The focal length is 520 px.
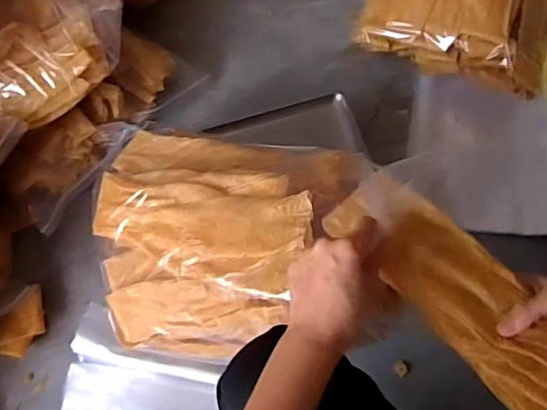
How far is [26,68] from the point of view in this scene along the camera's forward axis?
792mm

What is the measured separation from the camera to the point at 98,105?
901 millimetres

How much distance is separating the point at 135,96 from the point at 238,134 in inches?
7.70

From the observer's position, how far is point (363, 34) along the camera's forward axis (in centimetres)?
93.0

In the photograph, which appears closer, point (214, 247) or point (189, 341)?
point (214, 247)

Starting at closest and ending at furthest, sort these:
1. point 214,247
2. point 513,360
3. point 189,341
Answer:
point 513,360
point 214,247
point 189,341

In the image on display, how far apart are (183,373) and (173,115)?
45.1 centimetres

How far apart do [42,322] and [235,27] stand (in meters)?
0.641

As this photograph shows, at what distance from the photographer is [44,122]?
0.822 metres

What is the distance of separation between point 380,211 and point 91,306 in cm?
56.3

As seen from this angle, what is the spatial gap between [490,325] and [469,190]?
19.03 inches

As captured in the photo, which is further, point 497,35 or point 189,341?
point 497,35

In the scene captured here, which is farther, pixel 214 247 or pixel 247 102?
pixel 247 102

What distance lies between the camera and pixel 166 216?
65.5cm

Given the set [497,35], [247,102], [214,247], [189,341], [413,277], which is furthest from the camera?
[247,102]

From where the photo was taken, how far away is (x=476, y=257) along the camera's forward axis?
18.60 inches

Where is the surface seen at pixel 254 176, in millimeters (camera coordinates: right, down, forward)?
(-22, -34, 629)

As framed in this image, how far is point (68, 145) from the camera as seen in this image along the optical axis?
2.921 ft

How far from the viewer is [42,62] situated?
0.790 meters

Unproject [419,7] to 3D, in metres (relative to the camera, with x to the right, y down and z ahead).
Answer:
(0.250, -0.337, 0.886)

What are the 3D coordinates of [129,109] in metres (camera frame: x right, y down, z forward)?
(-0.258, -0.171, 0.970)

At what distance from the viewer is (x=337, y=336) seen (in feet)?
1.320

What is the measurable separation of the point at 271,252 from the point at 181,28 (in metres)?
0.656
